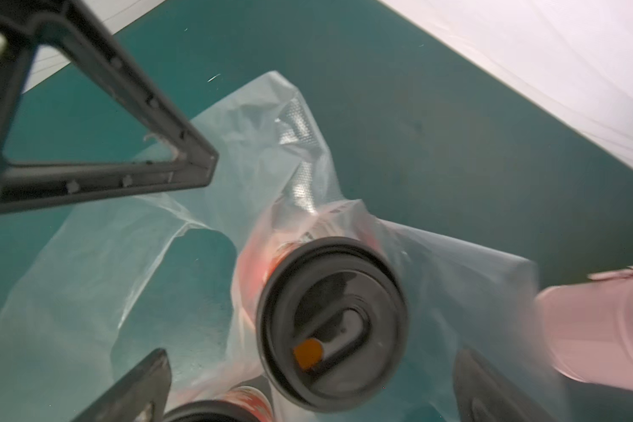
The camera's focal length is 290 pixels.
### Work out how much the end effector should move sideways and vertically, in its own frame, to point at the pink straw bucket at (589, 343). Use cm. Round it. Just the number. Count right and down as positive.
(27, 14)

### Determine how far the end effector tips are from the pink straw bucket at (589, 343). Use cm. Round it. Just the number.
33

